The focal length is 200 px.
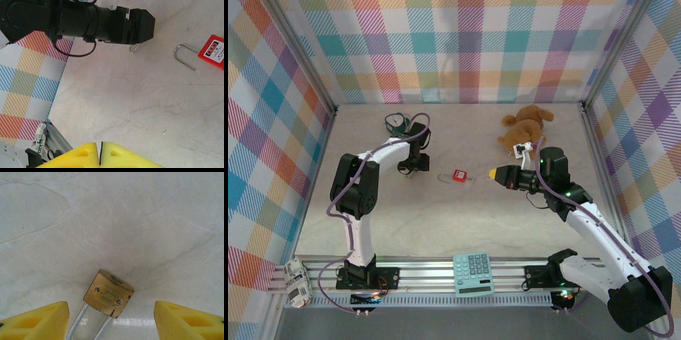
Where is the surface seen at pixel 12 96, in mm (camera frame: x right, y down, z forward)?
(-373, 49, 718)

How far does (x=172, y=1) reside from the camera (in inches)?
16.30

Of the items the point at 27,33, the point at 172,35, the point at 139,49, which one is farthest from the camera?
the point at 139,49

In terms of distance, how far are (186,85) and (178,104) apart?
0.03 metres

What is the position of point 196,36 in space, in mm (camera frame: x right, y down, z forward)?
(144, -80, 350)

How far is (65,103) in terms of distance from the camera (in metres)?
0.68

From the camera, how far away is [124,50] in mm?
498

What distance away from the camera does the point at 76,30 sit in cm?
30.7

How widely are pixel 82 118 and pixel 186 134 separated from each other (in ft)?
1.04

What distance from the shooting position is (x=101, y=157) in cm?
7.6

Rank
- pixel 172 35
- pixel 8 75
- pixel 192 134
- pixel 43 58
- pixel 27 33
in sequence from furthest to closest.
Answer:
pixel 43 58
pixel 8 75
pixel 172 35
pixel 192 134
pixel 27 33

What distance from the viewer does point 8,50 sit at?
2.235ft

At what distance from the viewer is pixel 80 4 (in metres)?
0.30

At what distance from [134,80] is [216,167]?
8.78 inches

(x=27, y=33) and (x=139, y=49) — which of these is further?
(x=139, y=49)

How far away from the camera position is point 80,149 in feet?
0.27

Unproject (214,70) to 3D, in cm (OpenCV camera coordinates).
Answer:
(15.3, -2.0, 31.2)

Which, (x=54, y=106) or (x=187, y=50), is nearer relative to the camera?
(x=187, y=50)

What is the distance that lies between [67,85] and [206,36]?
0.49m

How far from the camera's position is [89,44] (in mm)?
653

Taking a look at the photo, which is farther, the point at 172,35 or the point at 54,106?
the point at 54,106

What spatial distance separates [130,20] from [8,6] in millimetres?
199

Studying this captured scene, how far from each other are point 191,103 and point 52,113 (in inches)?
21.79
